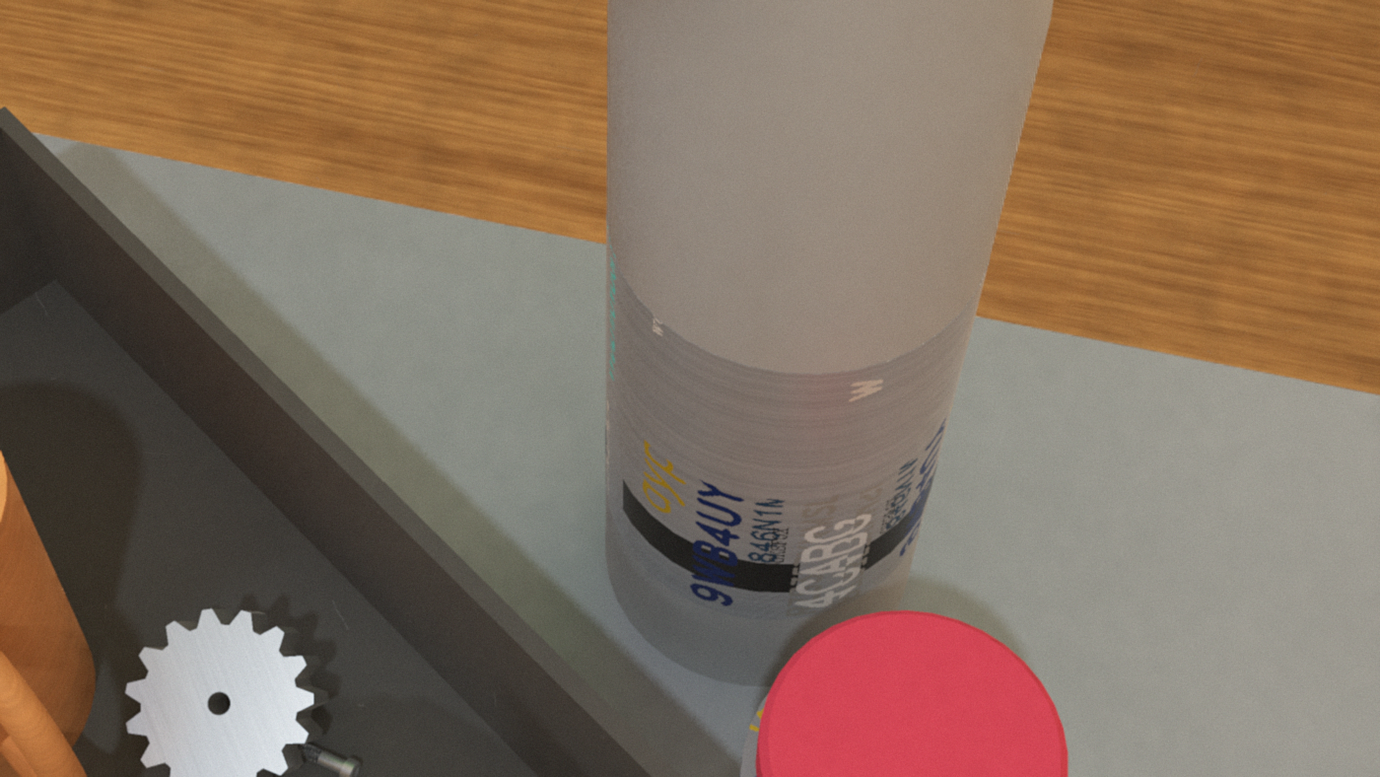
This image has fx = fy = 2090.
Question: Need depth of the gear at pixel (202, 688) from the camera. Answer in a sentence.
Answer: The camera is separated from the gear at pixel (202, 688) by 536 millimeters.

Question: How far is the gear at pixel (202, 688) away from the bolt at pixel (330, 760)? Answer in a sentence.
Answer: The gear at pixel (202, 688) and the bolt at pixel (330, 760) sit about 41 millimeters from each other.

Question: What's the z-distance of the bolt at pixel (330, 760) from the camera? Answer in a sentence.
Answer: Judging by eye, the bolt at pixel (330, 760) is 554 millimeters from the camera.

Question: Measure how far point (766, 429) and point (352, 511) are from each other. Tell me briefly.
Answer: distance from point (766, 429) to point (352, 511) is roughly 130 millimeters

